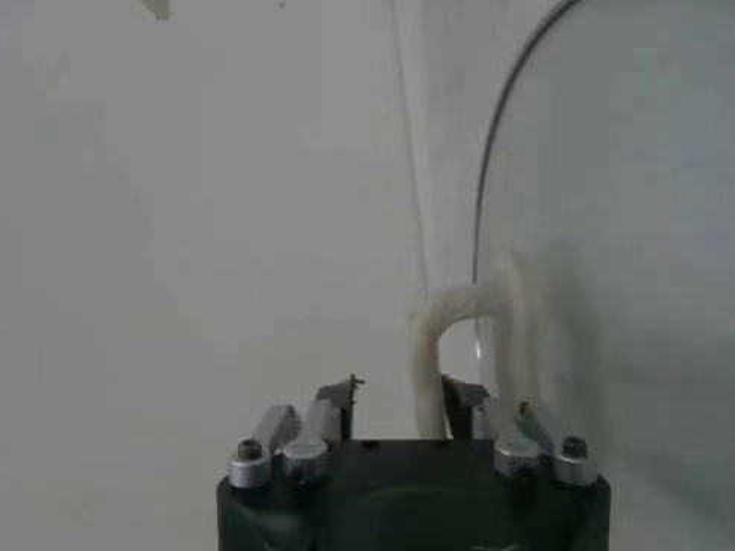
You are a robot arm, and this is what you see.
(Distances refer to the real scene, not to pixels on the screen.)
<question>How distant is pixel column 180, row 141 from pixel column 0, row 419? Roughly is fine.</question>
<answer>13 in</answer>
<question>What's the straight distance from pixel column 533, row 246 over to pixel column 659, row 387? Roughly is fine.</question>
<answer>5 in</answer>
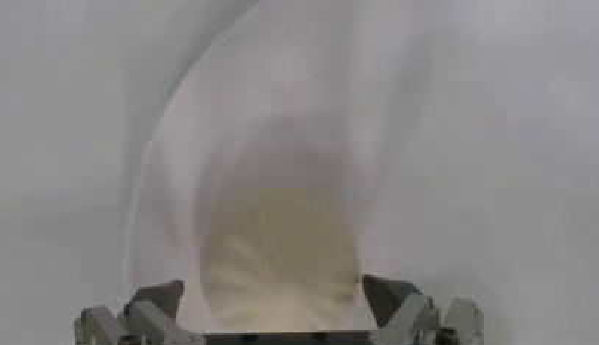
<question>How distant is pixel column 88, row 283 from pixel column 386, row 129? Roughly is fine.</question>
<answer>7 in</answer>
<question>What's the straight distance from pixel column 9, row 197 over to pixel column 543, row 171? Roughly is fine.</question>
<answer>11 in</answer>
